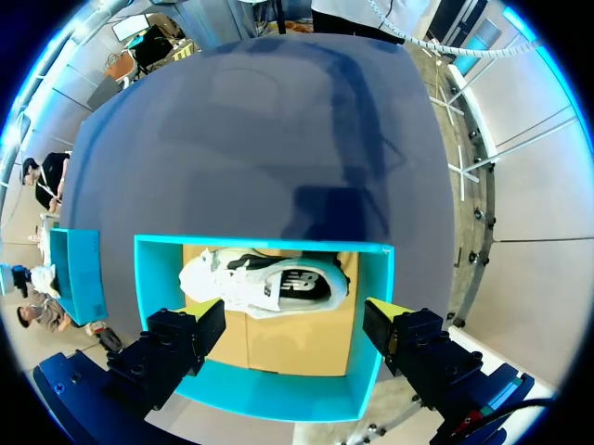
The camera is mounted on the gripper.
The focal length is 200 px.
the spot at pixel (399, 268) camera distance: 34 centimetres.
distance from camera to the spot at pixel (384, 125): 36 centimetres.
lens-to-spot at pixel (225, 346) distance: 35 centimetres.
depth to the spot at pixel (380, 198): 35 centimetres.
